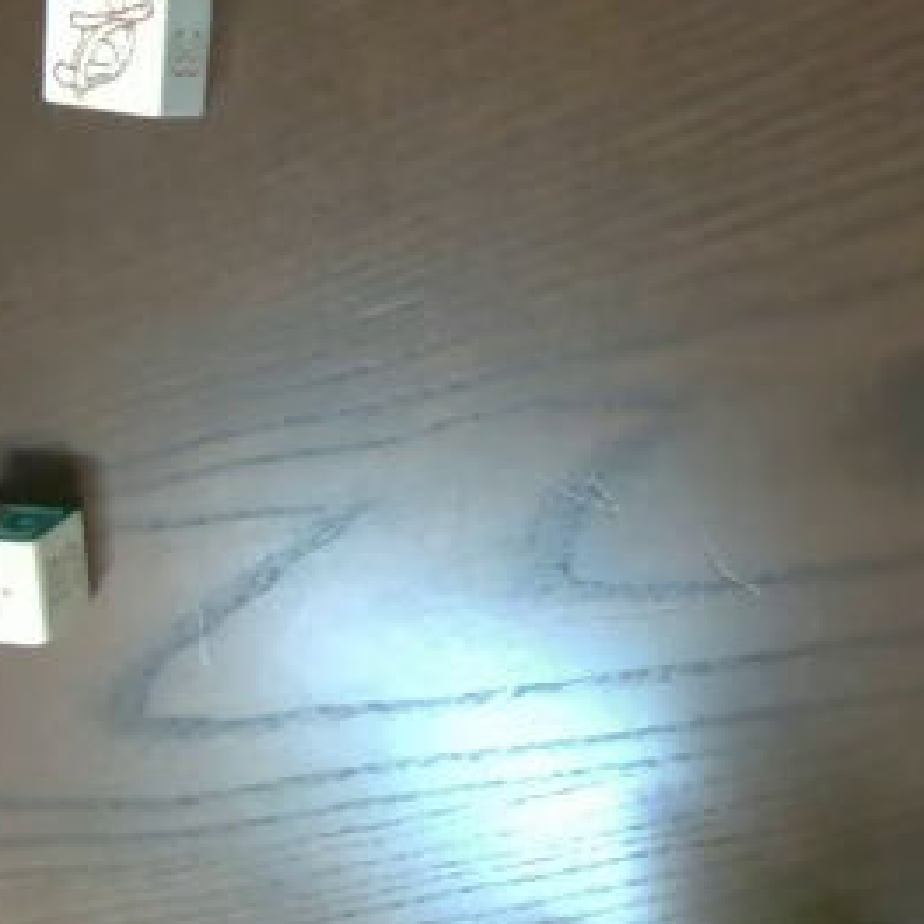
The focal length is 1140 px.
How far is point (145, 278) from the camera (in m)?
0.30
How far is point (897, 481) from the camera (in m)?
0.28
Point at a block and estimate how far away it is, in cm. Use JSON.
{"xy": [124, 22], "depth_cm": 25.6}
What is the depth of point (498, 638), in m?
0.32
